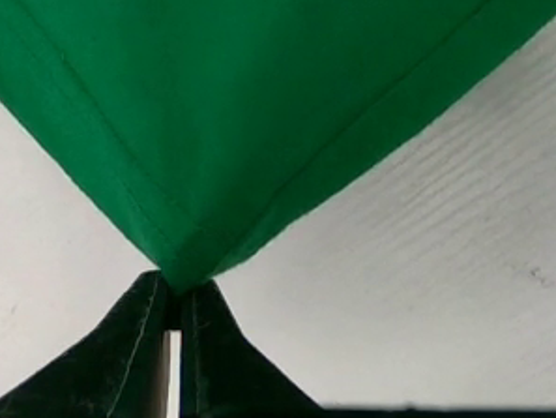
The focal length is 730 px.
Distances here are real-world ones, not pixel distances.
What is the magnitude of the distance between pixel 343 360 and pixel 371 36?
0.327ft

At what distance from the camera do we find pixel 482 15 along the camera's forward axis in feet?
0.544

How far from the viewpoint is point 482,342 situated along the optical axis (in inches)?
8.18

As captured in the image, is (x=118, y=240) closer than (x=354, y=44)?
No

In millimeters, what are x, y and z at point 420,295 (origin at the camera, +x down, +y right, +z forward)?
(24, 38, 205)

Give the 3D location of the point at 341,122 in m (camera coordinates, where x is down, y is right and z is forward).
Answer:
(-0.020, 0.014, 0.171)

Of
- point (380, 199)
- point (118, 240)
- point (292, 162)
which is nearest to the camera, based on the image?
point (292, 162)

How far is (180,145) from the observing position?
16.7 cm

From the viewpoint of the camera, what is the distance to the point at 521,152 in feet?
0.590

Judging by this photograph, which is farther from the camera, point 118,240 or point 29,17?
point 118,240

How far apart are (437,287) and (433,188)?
30mm

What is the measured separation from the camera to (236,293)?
219 millimetres

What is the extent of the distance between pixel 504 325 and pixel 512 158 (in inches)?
1.94

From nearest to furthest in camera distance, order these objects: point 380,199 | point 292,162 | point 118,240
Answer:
point 292,162 < point 380,199 < point 118,240

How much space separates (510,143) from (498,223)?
22 millimetres

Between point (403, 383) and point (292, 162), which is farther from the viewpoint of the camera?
point (403, 383)

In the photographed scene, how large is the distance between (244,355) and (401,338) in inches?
4.78

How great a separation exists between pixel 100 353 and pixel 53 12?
0.106m

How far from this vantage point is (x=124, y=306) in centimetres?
12.1

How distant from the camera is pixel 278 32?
0.169m

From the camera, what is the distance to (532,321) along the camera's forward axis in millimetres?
201

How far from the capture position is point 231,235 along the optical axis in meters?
0.158

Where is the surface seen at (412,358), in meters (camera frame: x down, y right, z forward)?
(0.043, 0.038, 0.216)
